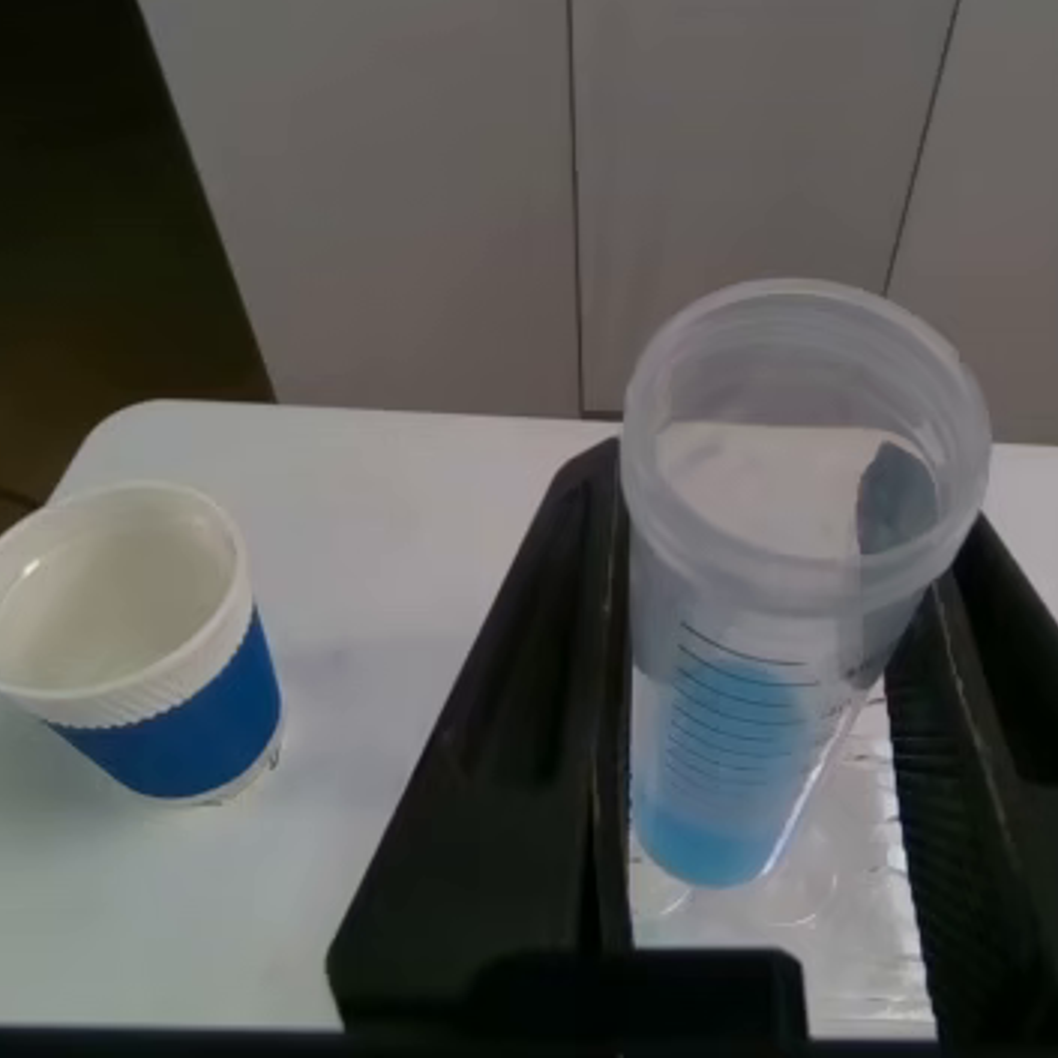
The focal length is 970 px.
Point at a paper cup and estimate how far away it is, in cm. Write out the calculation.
Position in the image: (109, 633)
Edges: (75, 496), (148, 796)
Apparent size = sqrt((148 - 75)^2 + (796 - 496)^2) = 309 px
True size ≈ 9.7 cm
Depth = focal length * true size / apparent size = 970 * 9.7 / 309 = 30.4 cm
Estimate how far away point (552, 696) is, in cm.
8.7
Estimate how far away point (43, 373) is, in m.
1.55
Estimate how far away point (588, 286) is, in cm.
123.9
